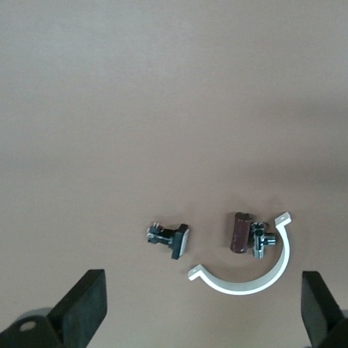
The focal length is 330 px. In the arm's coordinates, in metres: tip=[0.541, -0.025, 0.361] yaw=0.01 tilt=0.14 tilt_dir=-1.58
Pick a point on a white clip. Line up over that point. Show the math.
White clip: pixel (242, 288)
Where the gripper would land: (218, 150)
Gap right in the picture ≈ 0.036 m
Gap up in the picture ≈ -0.240 m
Picture right, in the arm's axes = (cos(yaw), sin(yaw)) = (cos(0.01), sin(0.01)) = (1.000, 0.010)
Picture up, in the arm's axes = (-sin(yaw), cos(yaw)) = (-0.010, 1.000)
Move = gap right · picture right + gap up · picture up = 0.036 · (1.000, 0.010) + (-0.240) · (-0.010, 1.000) = (0.038, -0.240) m
Goal = tip + move = (0.541, -0.025) + (0.038, -0.240) = (0.579, -0.265) m
Distance to move = √(0.038² + (-0.240)²) = 0.243 m
Already lined up (within 0.02 m)? 0.243 ≥ 0.02, so no
